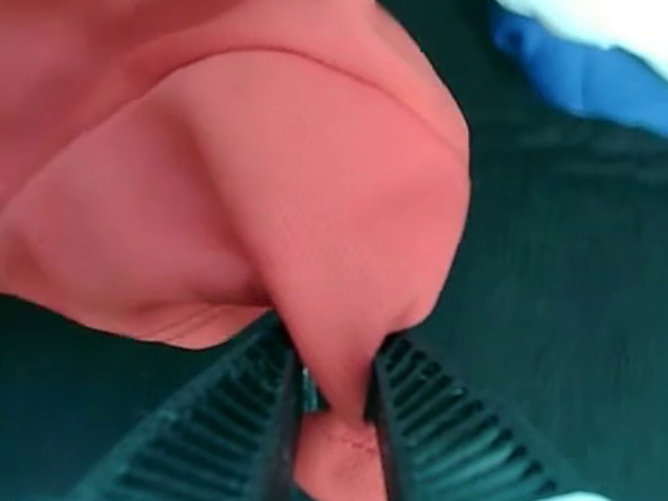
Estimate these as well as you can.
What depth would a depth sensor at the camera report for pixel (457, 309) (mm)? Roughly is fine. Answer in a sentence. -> Its depth is about 192 mm.
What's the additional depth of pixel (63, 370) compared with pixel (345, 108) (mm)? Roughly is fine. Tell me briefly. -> Estimated 64 mm.
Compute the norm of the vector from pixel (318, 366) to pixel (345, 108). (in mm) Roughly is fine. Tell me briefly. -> Just about 48 mm.
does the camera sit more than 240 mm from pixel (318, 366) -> No
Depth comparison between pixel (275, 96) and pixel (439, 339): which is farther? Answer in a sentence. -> My answer is pixel (439, 339).
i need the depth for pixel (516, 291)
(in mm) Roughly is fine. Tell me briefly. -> Maybe 192 mm.
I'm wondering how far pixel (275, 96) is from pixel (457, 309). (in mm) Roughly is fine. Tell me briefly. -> 93 mm or so.
